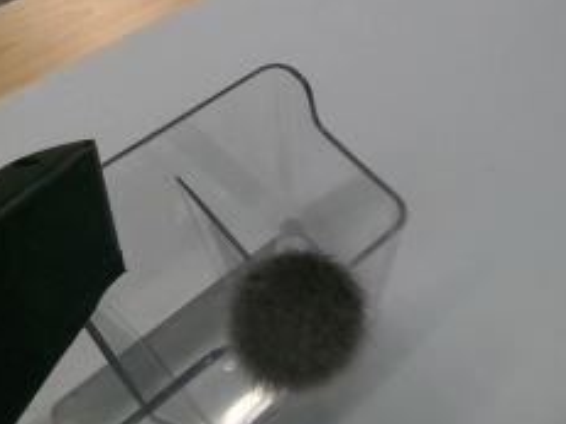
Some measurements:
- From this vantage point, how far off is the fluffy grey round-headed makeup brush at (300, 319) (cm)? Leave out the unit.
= 9.2
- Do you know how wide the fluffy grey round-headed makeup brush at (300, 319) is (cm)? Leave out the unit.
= 2.5
